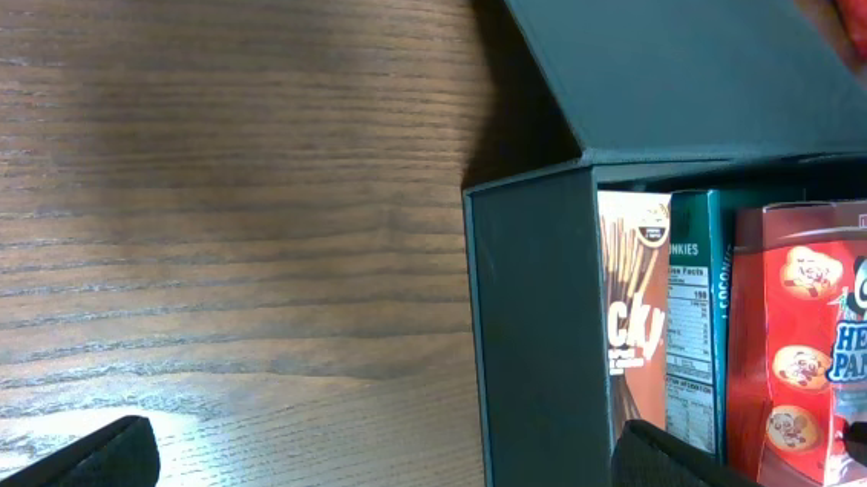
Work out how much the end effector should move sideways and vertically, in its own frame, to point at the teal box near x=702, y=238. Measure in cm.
Move the gripper 16.1 centimetres to the right and 2.3 centimetres down.
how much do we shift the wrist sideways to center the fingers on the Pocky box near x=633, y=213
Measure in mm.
Maybe 123 millimetres to the right.
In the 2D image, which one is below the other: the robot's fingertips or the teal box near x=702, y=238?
In the 2D image, the robot's fingertips are below the teal box near x=702, y=238.
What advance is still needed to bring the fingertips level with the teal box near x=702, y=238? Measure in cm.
About 15.8 centimetres.
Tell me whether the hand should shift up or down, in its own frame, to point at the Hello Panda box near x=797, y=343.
Shift down.
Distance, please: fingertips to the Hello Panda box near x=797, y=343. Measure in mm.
Looks like 224 millimetres.
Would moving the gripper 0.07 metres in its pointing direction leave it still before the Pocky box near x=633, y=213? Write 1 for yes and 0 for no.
1
